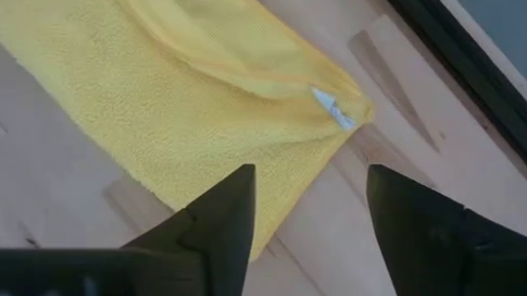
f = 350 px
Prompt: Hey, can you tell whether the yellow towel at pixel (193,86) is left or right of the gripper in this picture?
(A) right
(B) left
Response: B

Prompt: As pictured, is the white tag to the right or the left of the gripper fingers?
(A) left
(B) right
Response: B

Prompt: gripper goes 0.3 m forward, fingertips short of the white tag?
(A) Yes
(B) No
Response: B

